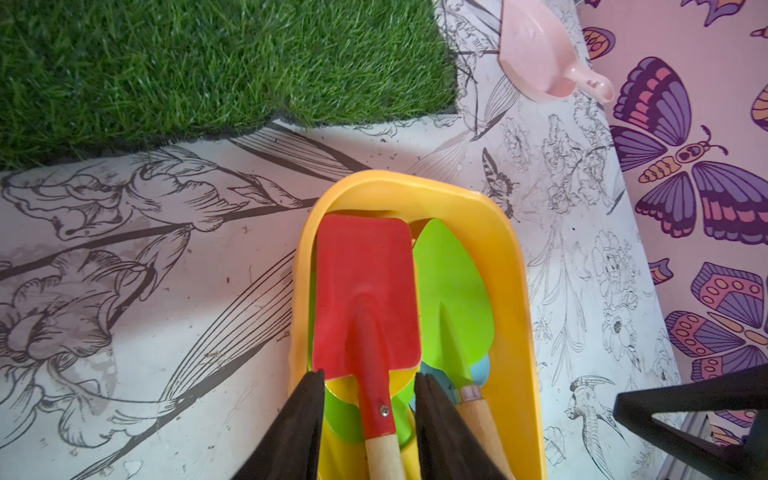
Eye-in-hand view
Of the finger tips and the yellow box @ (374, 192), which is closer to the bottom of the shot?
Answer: the finger tips
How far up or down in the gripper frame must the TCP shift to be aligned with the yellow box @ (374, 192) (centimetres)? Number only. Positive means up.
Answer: +3.8
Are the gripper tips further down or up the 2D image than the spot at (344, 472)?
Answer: up
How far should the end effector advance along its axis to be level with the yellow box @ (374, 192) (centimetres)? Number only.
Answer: 8.9
